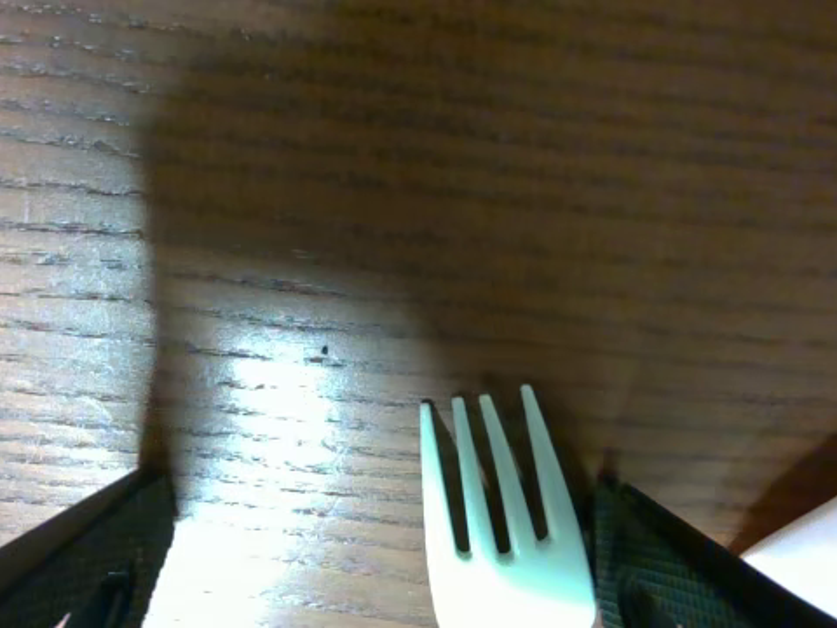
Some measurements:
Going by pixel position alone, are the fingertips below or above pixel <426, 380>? below
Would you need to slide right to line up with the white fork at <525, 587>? yep
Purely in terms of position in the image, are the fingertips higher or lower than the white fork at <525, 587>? higher
